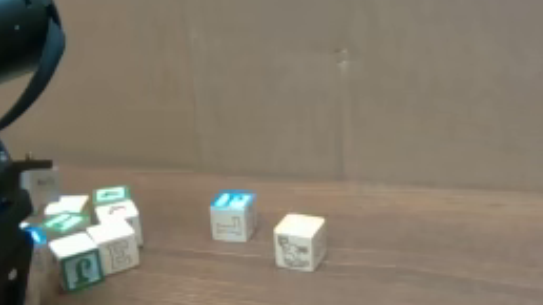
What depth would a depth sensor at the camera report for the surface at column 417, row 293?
Approximately 0.460 m.
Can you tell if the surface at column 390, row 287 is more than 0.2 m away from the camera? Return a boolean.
true
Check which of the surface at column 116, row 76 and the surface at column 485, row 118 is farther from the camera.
I'd go with the surface at column 116, row 76.
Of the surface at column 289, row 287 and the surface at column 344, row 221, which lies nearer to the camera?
The surface at column 289, row 287 is in front.
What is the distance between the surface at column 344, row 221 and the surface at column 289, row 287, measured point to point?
That's roughly 0.107 m.
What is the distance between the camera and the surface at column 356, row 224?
It's about 0.565 m away.
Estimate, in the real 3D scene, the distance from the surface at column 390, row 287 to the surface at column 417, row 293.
I'd say 0.020 m.
